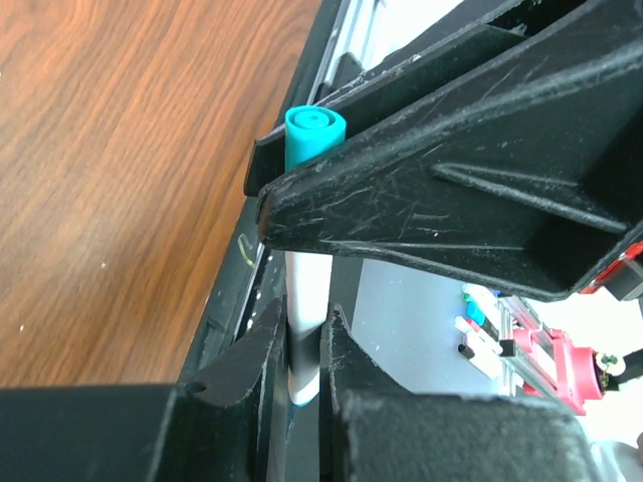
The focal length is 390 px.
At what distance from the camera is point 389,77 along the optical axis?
8.5cm

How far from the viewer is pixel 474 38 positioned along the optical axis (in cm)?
8.3

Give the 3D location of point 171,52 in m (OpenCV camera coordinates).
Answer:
(-0.117, -0.143, 0.289)

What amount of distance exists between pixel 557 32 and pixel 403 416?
74 millimetres

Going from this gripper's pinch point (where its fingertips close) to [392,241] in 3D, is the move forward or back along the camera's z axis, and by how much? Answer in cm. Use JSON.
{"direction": "back", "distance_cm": 5.9}

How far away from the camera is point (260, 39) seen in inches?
14.60

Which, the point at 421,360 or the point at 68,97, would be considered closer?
the point at 68,97

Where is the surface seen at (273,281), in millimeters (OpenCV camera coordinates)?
(-44, 30, 318)

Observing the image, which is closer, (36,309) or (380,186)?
(380,186)

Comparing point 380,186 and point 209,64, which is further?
point 209,64

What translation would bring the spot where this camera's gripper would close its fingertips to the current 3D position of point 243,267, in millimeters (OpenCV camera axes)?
(-57, -6, 157)

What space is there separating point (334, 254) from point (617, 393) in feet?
3.347

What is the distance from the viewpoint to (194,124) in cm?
29.2

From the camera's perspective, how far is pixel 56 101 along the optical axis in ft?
0.726

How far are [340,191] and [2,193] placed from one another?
0.204 metres

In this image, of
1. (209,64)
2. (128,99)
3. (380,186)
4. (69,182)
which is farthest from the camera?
(209,64)

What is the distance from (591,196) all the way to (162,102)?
0.270 metres

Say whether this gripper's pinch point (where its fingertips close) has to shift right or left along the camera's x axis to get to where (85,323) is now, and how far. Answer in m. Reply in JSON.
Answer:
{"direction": "left", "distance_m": 0.123}

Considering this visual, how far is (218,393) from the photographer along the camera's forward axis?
7.0 centimetres

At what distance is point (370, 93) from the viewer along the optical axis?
3.35 inches

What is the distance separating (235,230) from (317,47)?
265mm

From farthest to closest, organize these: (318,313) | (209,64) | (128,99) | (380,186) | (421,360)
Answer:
(421,360) > (209,64) > (128,99) > (318,313) > (380,186)

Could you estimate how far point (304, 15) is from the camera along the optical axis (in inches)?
17.32

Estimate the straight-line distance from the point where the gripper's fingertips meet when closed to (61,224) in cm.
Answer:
15.4

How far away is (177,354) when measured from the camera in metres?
0.245

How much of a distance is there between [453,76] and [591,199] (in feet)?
0.141

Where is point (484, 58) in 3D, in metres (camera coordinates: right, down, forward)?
(0.035, -0.041, 0.087)
